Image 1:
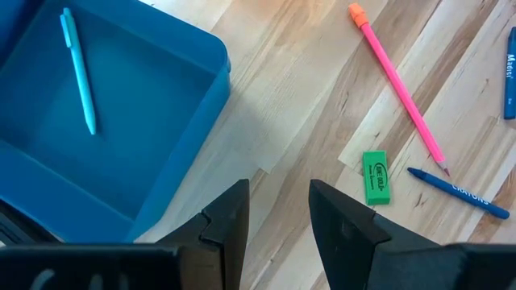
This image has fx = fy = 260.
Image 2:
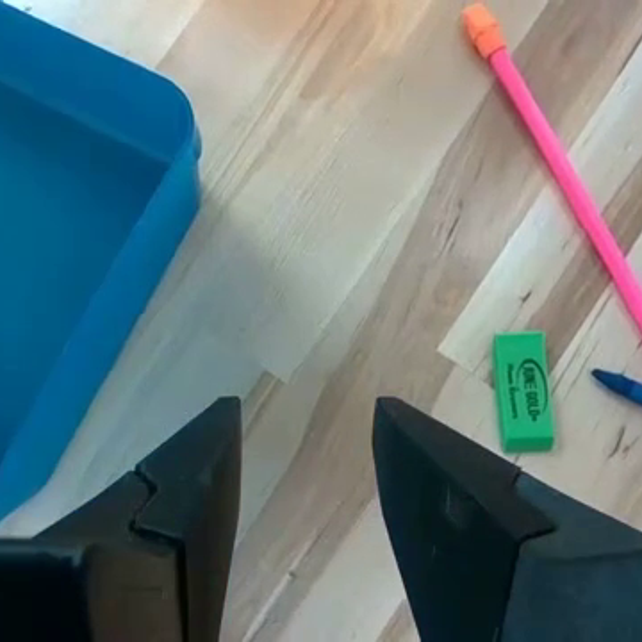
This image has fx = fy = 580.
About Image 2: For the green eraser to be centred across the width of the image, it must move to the left.
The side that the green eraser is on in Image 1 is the right.
